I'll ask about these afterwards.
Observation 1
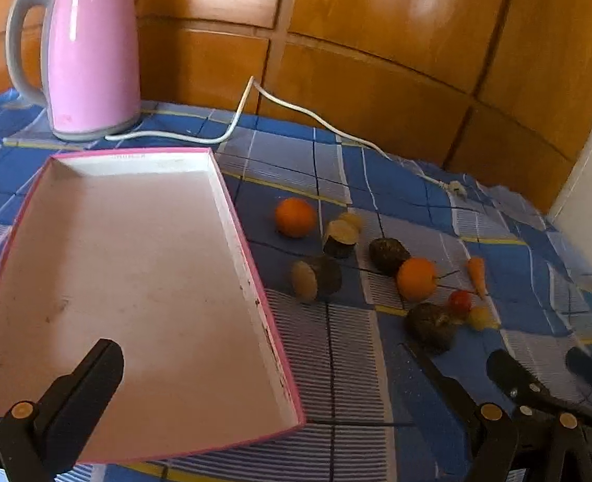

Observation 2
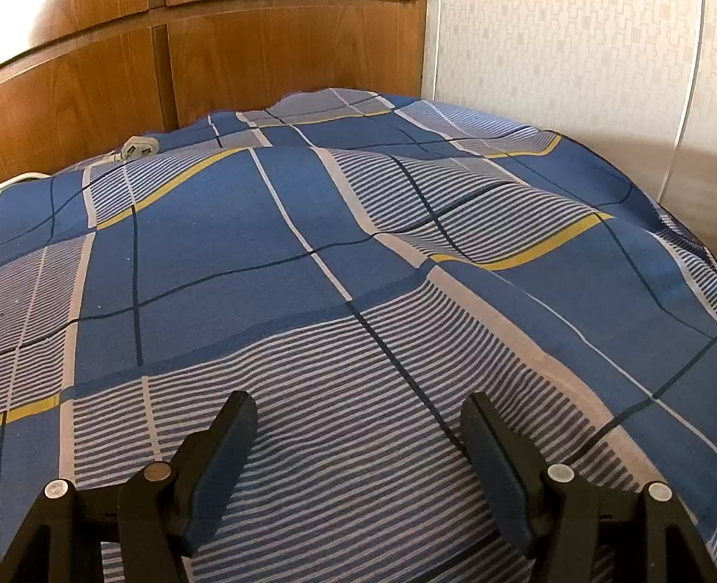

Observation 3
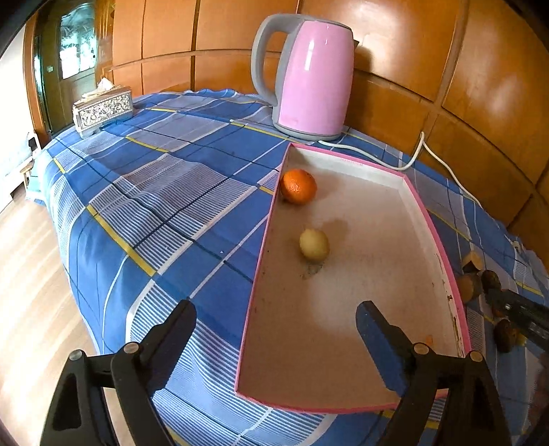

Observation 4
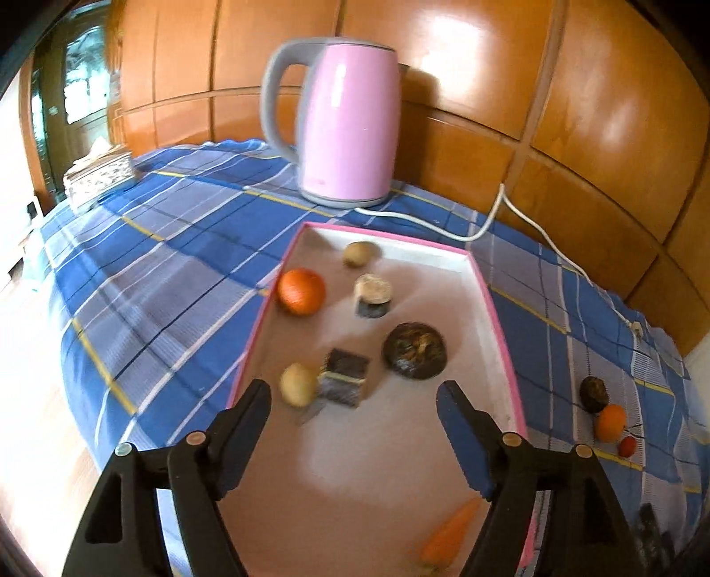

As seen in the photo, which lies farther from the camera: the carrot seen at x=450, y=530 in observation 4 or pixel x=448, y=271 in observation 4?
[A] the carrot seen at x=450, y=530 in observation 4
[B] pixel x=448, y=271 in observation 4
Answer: B
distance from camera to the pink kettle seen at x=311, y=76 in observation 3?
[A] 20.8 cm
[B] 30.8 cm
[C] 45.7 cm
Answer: B
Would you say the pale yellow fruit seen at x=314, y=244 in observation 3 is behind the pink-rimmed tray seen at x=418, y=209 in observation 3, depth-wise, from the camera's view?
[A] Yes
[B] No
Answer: B
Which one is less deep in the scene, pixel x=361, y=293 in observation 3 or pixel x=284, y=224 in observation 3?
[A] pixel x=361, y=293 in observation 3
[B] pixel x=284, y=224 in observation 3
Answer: A
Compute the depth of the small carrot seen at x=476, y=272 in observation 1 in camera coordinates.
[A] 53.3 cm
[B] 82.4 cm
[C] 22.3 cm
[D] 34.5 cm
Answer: D
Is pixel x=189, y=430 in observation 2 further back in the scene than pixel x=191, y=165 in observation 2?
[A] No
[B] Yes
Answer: A
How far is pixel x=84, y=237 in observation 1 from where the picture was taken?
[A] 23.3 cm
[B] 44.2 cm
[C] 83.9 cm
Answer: A
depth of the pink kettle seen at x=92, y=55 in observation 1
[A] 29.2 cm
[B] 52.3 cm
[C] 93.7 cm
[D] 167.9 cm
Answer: A
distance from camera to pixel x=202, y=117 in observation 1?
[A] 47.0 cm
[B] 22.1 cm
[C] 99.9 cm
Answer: A
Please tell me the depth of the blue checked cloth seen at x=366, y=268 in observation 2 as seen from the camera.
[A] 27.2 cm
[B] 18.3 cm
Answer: B
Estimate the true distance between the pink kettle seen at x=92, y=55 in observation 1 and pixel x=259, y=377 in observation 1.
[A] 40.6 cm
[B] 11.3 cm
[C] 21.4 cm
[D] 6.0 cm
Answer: A
